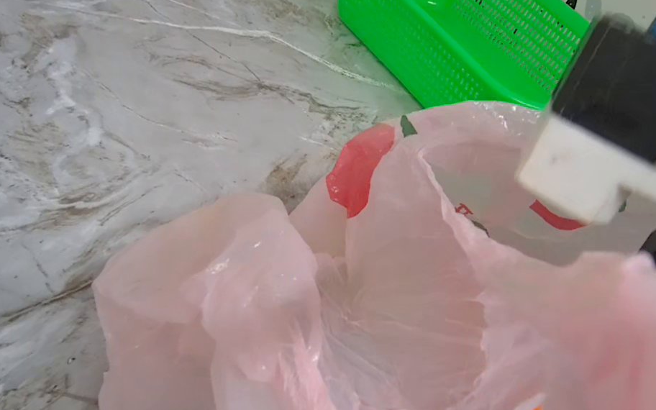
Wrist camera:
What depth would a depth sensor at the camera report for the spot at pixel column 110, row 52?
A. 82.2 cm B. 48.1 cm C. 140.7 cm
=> B.
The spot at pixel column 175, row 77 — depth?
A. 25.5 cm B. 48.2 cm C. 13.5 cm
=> B.
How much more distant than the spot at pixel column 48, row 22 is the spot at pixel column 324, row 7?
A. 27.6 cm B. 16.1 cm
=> B.
